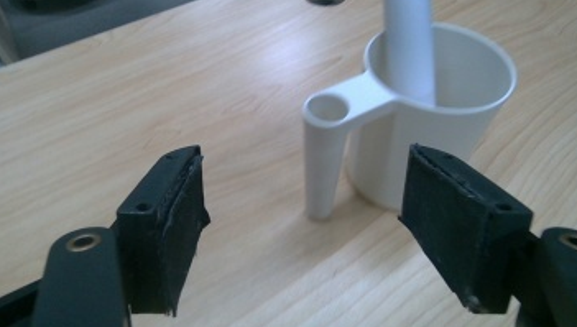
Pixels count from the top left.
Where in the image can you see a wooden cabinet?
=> No wooden cabinet visible
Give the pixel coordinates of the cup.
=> (444,119)
